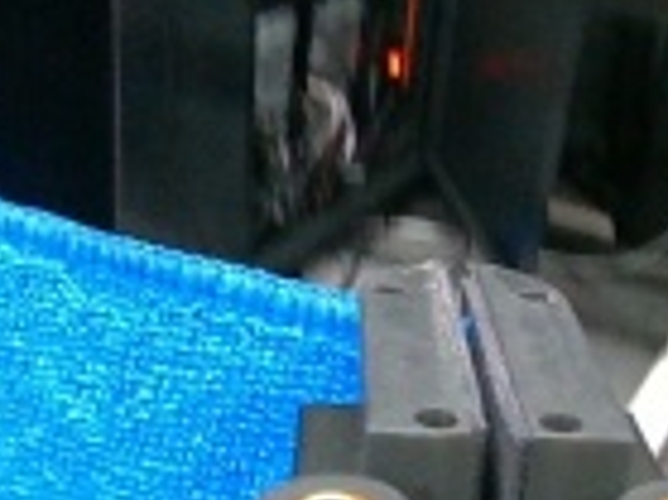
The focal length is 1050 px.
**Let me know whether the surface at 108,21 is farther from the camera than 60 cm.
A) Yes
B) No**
A

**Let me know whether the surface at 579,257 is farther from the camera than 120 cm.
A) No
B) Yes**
B

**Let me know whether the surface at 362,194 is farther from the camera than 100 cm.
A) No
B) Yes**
B

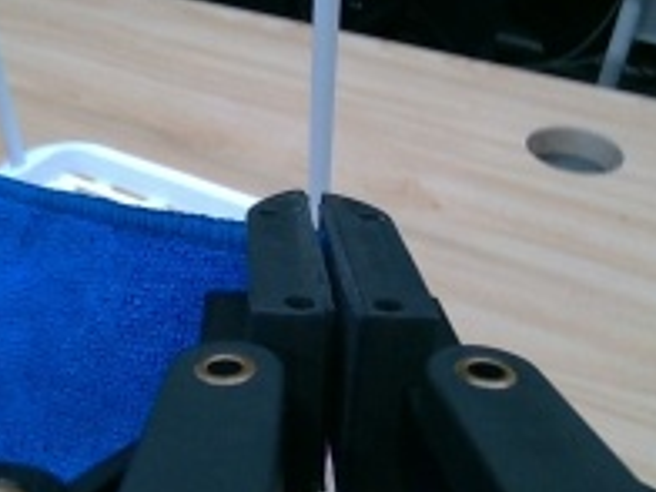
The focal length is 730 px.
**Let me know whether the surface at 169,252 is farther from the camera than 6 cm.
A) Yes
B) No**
A

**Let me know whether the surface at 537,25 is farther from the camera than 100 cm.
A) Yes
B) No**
A

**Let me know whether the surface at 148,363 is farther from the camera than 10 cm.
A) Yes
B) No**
A

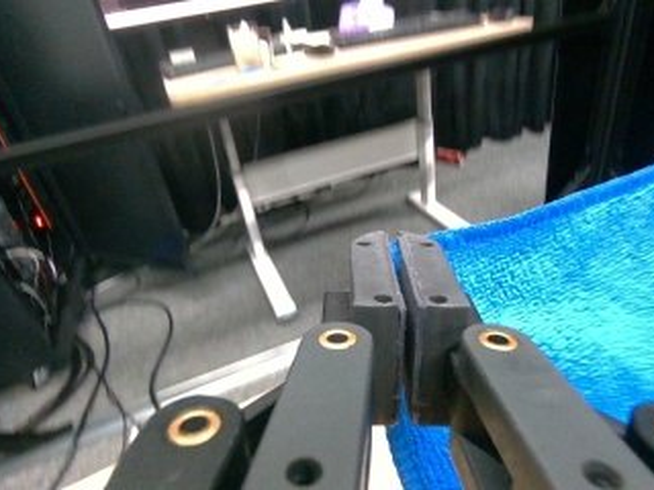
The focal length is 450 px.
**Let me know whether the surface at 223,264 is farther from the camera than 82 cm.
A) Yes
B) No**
A

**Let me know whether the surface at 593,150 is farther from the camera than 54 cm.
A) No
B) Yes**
B

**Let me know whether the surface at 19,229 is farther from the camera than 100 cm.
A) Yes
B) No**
A

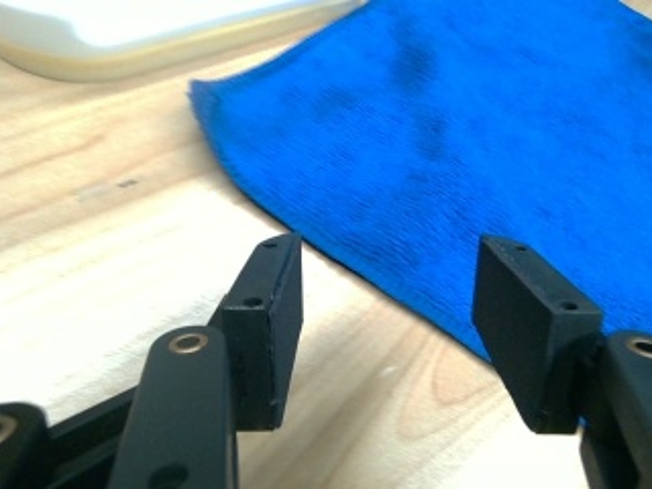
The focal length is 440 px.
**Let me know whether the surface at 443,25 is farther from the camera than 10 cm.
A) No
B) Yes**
B

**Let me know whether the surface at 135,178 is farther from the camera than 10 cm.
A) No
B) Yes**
B

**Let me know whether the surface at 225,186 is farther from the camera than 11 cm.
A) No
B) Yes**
B

